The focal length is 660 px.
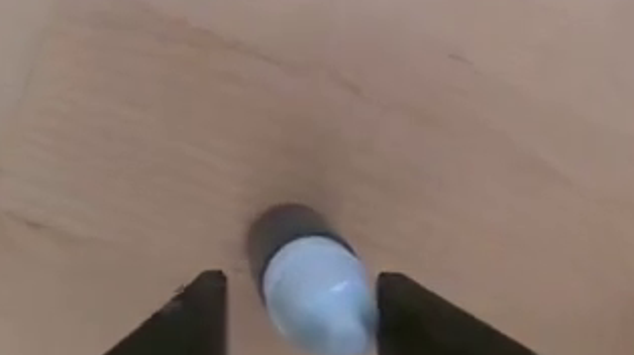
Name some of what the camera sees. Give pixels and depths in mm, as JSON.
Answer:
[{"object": "small food coloring bottle", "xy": [309, 289], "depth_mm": 103}]

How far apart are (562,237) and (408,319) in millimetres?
66

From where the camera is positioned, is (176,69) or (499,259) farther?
(499,259)

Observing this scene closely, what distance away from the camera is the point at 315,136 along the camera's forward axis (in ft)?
0.44

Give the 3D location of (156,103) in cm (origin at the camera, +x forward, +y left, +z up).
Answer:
(12.5, 3.1, 1.4)

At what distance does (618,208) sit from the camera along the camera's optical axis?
0.15 metres

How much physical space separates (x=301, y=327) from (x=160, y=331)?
3.1 cm

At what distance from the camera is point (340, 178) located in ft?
0.45

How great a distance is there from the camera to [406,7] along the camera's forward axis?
13.2cm

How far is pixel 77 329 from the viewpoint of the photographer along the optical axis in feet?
0.42

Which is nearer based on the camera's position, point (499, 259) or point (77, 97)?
point (77, 97)

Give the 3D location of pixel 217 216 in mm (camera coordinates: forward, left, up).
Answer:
(131, 21, -8)

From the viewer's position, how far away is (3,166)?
121mm

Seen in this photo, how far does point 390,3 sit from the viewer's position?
132 millimetres

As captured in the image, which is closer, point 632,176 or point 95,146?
point 95,146

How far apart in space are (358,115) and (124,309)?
0.205ft

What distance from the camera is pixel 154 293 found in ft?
0.43

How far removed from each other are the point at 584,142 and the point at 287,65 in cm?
6.6
